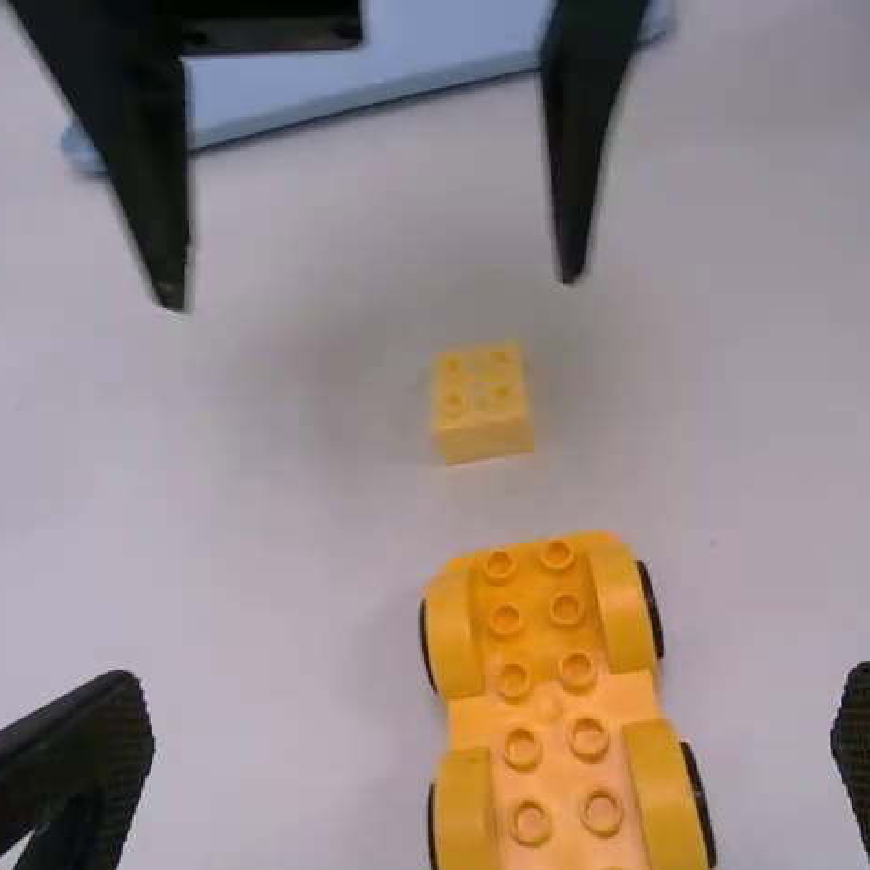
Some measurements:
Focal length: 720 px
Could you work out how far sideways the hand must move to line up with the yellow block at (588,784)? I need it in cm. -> 2.1 cm right to line up with the yellow block at (588,784).
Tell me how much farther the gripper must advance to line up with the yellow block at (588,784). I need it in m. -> 0.040 m more.
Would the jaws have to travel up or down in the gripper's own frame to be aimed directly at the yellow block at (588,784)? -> To aim directly at the yellow block at (588,784), the end effector must shift, in its own frame, down.
